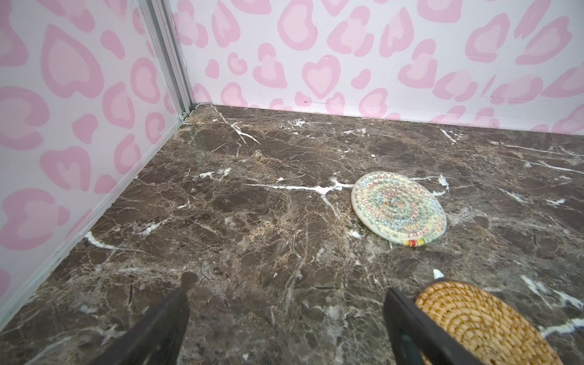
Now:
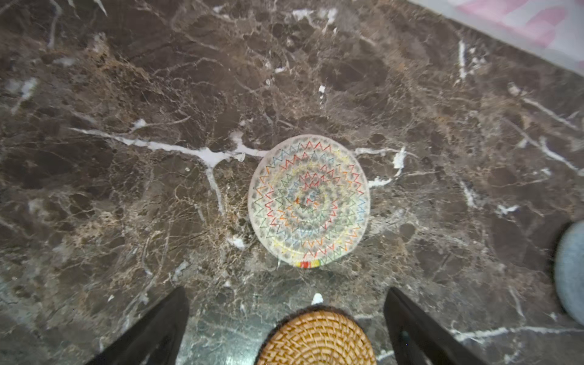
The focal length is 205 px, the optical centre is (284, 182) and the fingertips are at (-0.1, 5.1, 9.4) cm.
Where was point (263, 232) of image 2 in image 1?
[371, 221]
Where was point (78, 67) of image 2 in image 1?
[248, 161]
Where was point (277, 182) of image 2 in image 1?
[368, 195]
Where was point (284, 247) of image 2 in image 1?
[391, 230]
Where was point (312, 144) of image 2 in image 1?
[381, 175]
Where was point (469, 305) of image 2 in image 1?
out of view
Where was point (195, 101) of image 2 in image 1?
[306, 167]
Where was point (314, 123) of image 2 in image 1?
[376, 169]
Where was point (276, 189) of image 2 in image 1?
[369, 198]
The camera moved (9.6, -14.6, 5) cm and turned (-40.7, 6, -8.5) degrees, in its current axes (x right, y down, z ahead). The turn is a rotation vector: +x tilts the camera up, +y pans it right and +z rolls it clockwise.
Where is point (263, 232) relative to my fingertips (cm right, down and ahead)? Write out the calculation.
Match in image 1: (371, 221)
Lens distortion: small
Without the rotation = (371, 221) rotated by (40.7, -6, 8.5) degrees = (358, 79)
Parallax in y = 79 - 232 = -153 px
Pixels from centre = 79 - 182 = -103 px
Depth = (focal length · move down - pixels from centre · move ahead) / parallax = (205 · (-14.6) - (-103) · 5) / (-153) = (-2993 - (-515)) / (-153) = -2478 / (-153) = 16.2 cm
Right of the camera ≈ -1.7 cm
Down from the camera ≈ 3.7 cm
Offset = (right, down, depth) - fingertips = (-1.7, 3.7, 16.2) - (-0.1, 5.1, 9.4) = (-1.6, -1.4, 6.8) cm
Between the fingers? no
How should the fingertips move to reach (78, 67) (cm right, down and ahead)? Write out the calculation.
Match in image 1: (248, 161)
Lens distortion: small
Without the rotation = (248, 161) rotated by (40.7, -6, 8.5) degrees = (222, -50)
Parallax in x = 222 - 78 = 144 px
Pixels from centre = 222 - 284 = -62 px
Depth = (focal length · move right - pixels from centre · move ahead) / parallax = (205 · 9.6 - (-62) · 5) / 144 = (1968 - (-310)) / 144 = 2278 / 144 = 15.8 cm
Right of the camera ≈ -16.0 cm
Down from the camera ≈ -8.4 cm
Offset = (right, down, depth) - fingertips = (-16.0, -8.4, 15.8) - (-0.1, 5.1, 9.4) = (-15.9, -13.5, 6.4) cm
Between the fingers? no
